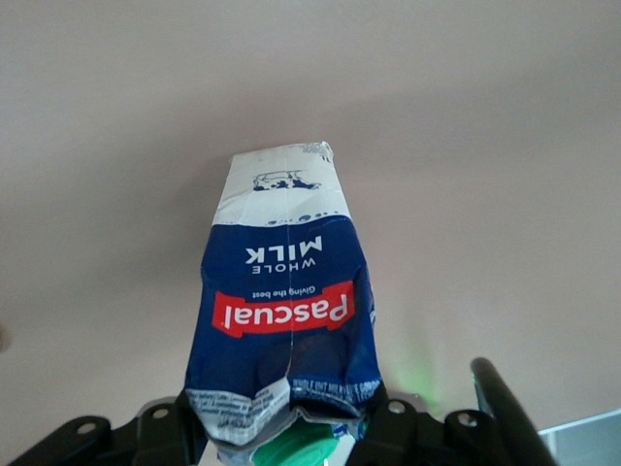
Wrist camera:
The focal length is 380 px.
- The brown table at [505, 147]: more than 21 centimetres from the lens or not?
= Yes.
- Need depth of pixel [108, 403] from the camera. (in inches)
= 21.4
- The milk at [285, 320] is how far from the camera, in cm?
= 13.3
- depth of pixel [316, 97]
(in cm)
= 36.0
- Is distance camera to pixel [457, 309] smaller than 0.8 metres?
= Yes.
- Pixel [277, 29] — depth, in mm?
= 329
